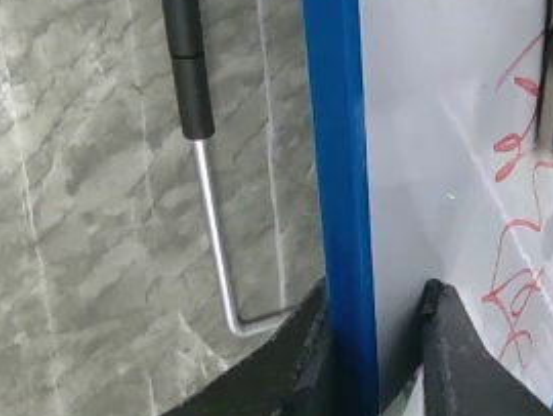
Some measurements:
### what depth is the spot at pixel x=412, y=402 at
Use a full sentence.
From the lens, the spot at pixel x=412, y=402 is about 14.4 cm away.

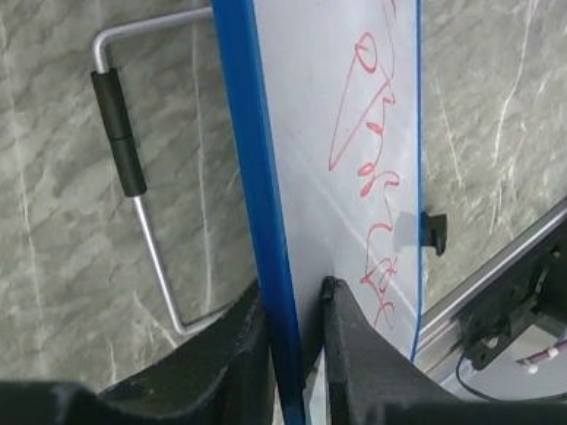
### what depth is the spot at pixel x=81, y=418 at
Use a full sentence.
From the lens, the spot at pixel x=81, y=418 is about 3.9 cm away.

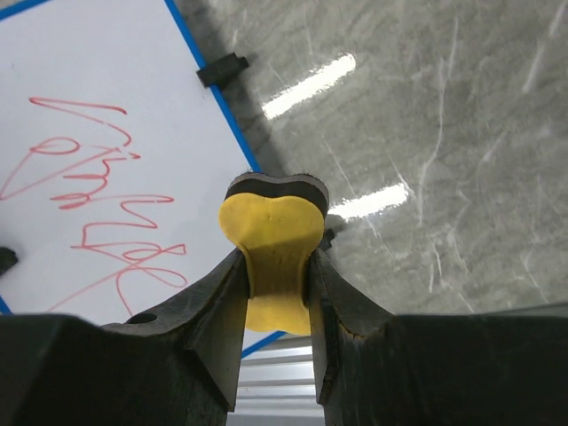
### what depth is the spot at pixel x=422, y=219 at
Use a full sentence.
From the lens, the spot at pixel x=422, y=219 is about 25.0 cm away.

